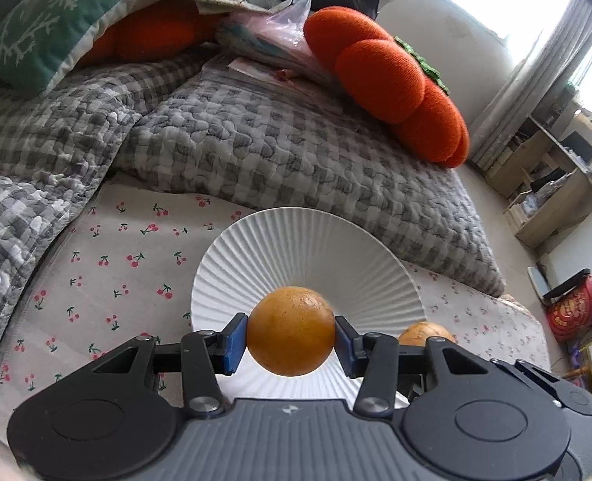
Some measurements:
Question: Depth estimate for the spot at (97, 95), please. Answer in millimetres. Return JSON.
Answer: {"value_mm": 234}

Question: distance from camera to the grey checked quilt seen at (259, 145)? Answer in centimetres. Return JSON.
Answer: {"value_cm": 29.0}

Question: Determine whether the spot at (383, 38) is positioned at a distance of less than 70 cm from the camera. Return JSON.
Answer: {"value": true}

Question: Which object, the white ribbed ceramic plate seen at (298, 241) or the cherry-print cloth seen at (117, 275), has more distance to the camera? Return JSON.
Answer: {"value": "white ribbed ceramic plate"}

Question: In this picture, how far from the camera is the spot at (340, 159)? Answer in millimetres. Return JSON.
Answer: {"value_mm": 324}

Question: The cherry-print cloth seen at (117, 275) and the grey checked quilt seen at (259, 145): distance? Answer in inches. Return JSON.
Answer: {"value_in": 7.5}

